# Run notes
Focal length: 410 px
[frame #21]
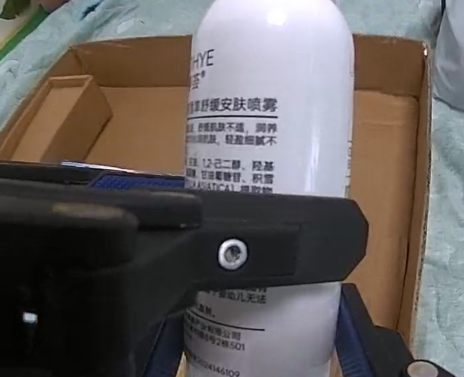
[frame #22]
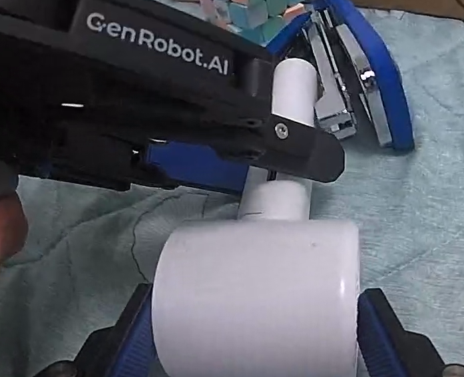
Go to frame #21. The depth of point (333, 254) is 0.09 m.
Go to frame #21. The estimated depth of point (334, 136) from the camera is 0.10 m.
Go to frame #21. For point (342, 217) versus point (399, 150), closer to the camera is point (342, 217).
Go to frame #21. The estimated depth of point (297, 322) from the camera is 0.10 m.
